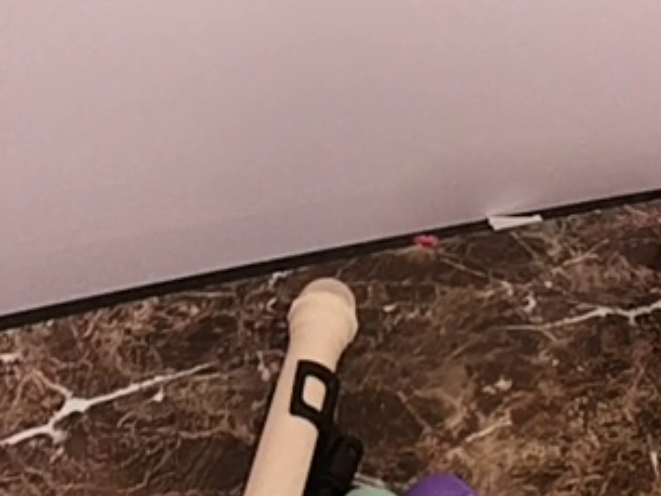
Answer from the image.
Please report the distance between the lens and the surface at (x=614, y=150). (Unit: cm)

78.7 centimetres or so.

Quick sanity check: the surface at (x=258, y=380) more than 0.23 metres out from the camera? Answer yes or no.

yes

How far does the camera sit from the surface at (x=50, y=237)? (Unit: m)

About 0.530 metres.

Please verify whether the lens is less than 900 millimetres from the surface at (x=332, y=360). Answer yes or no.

yes

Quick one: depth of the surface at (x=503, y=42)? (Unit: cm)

Roughly 61.7 centimetres from the viewpoint.

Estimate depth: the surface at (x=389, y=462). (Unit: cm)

Close to 47.1 centimetres.

